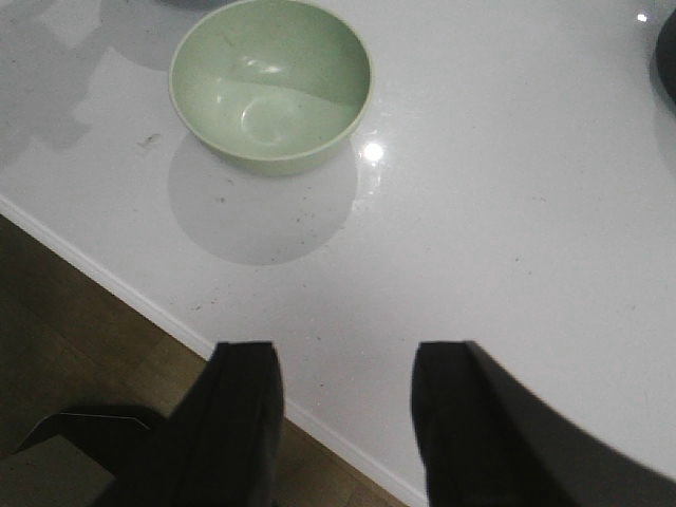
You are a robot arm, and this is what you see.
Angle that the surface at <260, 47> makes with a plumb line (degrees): 21
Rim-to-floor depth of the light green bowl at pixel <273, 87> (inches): 2
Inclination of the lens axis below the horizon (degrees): 69
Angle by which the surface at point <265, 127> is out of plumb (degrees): 86
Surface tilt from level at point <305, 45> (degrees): 65
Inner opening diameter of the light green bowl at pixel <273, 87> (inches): 5
